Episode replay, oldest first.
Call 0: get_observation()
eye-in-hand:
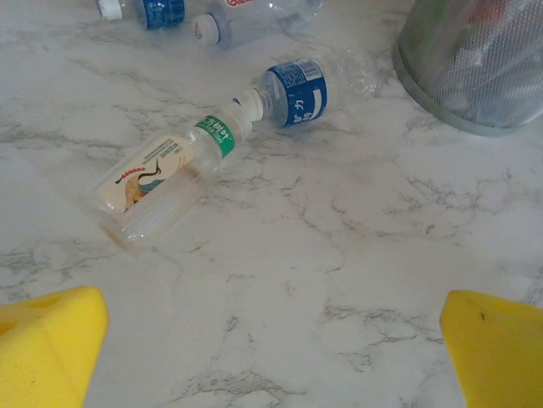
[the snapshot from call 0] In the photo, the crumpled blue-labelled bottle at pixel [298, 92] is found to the right of the gripper.
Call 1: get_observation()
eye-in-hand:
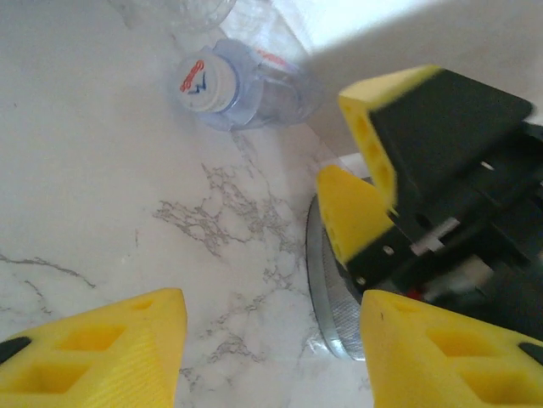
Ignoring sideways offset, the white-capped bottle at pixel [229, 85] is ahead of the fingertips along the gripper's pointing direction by 4.7 inches.
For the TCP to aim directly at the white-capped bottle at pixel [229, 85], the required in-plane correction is 1.0 inches left and 1.5 inches up.
